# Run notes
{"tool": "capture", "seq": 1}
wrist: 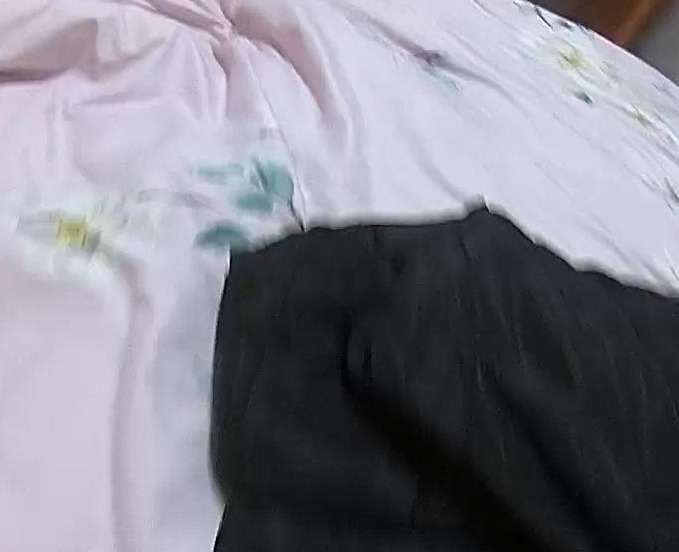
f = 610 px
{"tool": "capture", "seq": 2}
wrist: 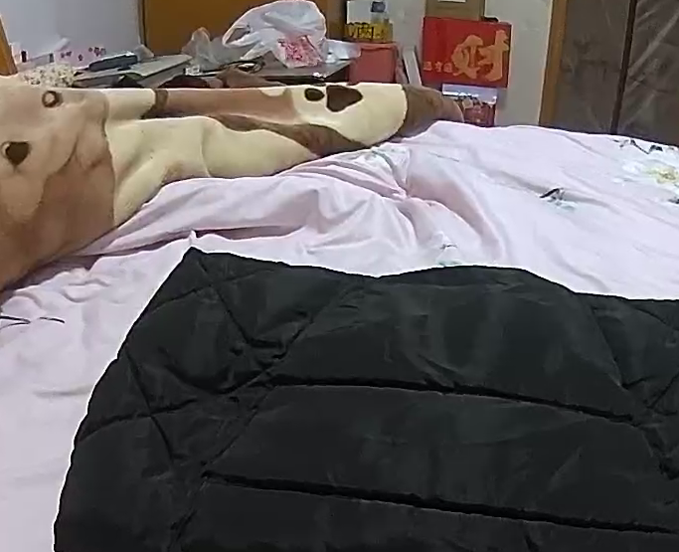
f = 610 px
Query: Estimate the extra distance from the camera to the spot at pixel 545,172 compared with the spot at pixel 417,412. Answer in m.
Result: 0.763 metres.
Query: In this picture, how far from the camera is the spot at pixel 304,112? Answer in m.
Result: 1.137 metres.
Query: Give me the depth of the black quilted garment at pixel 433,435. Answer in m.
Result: 0.336 metres.
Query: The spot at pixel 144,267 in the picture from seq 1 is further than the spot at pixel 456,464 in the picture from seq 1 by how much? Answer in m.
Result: 0.083 metres.
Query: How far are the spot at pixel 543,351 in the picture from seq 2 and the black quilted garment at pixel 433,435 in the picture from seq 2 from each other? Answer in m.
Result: 0.092 metres.
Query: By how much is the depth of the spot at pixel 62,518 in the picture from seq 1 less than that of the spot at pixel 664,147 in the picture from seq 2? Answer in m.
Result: 1.107 metres.
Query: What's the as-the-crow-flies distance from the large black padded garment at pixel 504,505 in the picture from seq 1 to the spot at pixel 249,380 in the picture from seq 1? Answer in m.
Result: 0.131 metres.
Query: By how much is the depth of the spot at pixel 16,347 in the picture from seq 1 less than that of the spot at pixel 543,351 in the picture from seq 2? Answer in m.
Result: 0.068 metres.
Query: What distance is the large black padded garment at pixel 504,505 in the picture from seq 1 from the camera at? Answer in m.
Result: 0.254 metres.
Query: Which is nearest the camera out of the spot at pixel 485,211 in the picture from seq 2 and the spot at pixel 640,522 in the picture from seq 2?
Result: The spot at pixel 640,522 in the picture from seq 2.
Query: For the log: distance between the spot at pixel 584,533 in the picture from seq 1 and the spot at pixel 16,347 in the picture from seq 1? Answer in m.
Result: 0.304 metres.
